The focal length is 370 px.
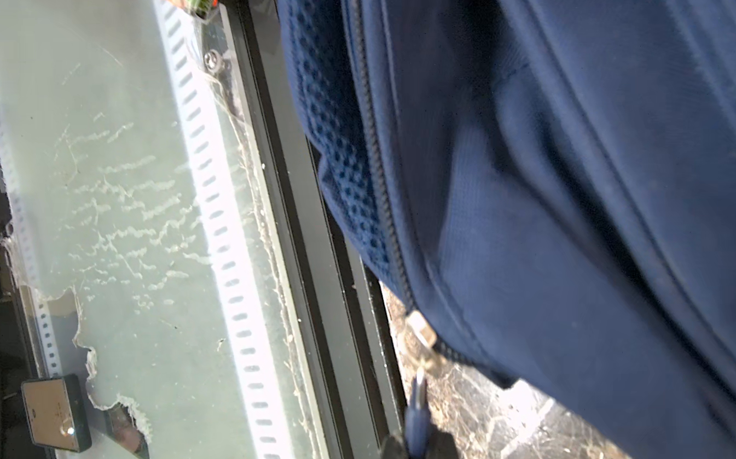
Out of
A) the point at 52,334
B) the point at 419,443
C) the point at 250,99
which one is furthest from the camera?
the point at 52,334

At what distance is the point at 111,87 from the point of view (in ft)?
1.09

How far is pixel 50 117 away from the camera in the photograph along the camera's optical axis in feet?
1.35

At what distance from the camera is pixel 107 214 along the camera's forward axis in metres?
0.36

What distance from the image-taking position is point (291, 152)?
0.22 m

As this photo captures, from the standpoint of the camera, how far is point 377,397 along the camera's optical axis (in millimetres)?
197

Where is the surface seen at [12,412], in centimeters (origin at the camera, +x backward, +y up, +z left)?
(-66.8, -27.9, 56.8)

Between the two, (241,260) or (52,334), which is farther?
(52,334)

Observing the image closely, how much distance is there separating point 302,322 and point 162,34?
0.701 ft

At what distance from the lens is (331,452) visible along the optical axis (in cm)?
21.7

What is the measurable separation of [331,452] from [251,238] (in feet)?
0.43

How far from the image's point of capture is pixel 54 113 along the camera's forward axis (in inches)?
15.93

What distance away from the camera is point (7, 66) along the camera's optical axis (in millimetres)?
465

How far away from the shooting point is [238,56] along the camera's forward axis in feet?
0.78

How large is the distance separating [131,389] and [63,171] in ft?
0.69

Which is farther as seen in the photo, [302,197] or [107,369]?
[107,369]

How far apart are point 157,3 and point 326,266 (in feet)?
0.71

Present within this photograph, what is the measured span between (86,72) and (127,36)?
7.7 centimetres

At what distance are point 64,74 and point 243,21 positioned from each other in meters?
0.25

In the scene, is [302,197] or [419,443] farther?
[302,197]

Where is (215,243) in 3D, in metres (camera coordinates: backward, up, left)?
(-0.266, -0.010, 0.101)

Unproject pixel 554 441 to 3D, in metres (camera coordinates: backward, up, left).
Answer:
(-0.143, -0.084, -0.079)

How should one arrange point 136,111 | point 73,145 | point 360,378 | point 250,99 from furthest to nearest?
1. point 73,145
2. point 136,111
3. point 250,99
4. point 360,378
